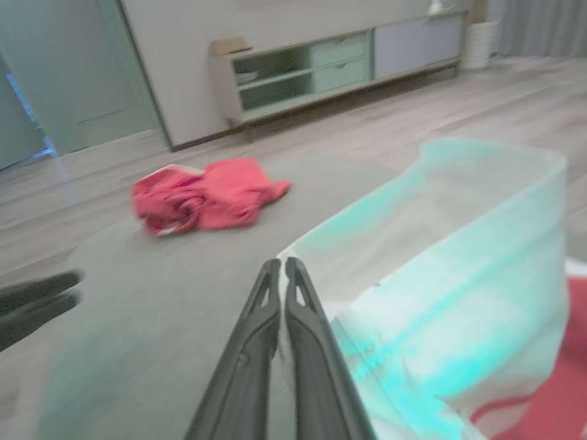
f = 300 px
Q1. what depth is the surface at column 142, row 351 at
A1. 0.24 metres.

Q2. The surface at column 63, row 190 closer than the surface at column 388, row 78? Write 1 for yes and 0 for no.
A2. 1

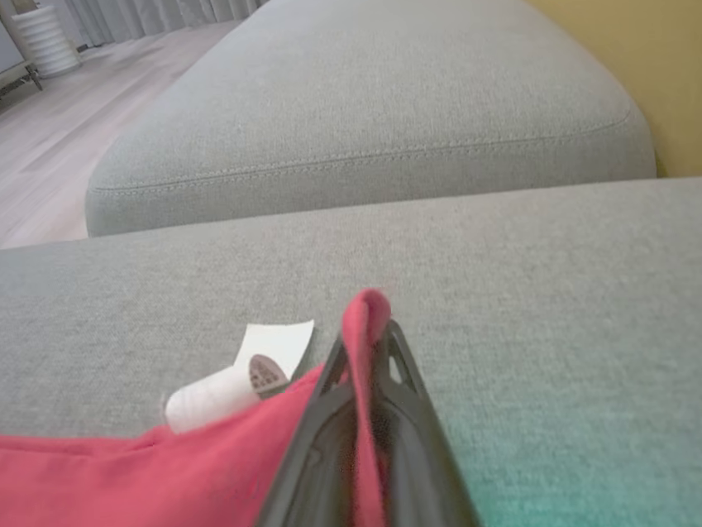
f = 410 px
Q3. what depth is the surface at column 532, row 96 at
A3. 0.35 metres.

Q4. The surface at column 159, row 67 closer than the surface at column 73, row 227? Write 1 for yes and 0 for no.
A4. 0

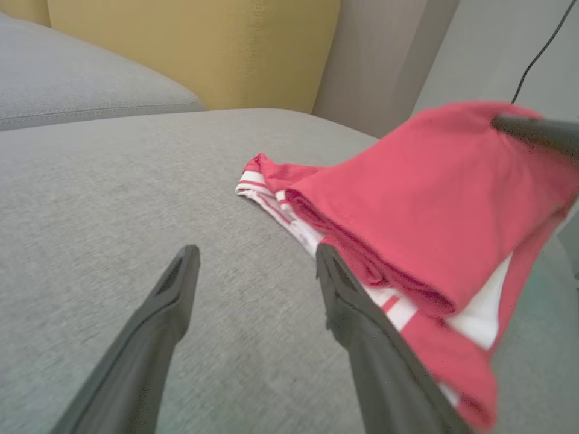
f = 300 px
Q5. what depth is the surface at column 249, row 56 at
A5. 0.60 metres.

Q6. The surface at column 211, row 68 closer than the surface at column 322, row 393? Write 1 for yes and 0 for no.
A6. 0

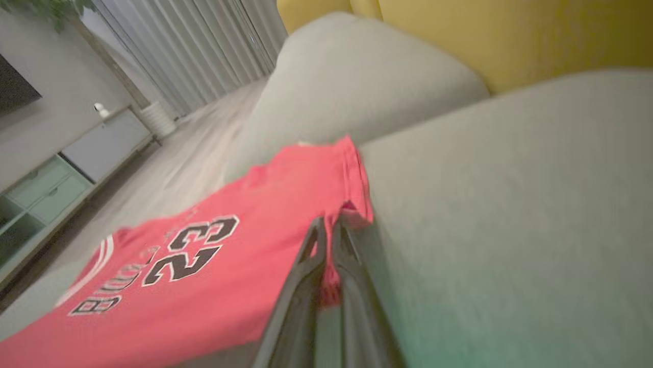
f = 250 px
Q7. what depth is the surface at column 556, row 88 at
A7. 0.27 metres.

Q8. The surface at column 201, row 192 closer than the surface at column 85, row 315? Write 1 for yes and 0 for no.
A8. 0

